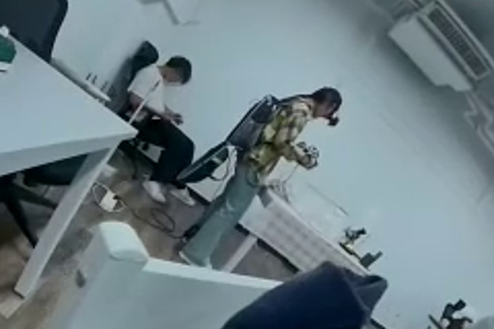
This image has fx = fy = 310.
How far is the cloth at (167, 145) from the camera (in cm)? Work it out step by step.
Physical size ≈ 52.1 cm
Edges: (158, 118), (178, 174)
Size in the image = √((178 − 158)² + (174 − 118)²) = 59 px
Distance = focal length × physical size ÷ size in the image = 310 × 52.1 ÷ 59 = 273.7 cm
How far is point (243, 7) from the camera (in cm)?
287.1
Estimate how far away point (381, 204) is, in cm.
344.8
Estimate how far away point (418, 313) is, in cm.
384.5
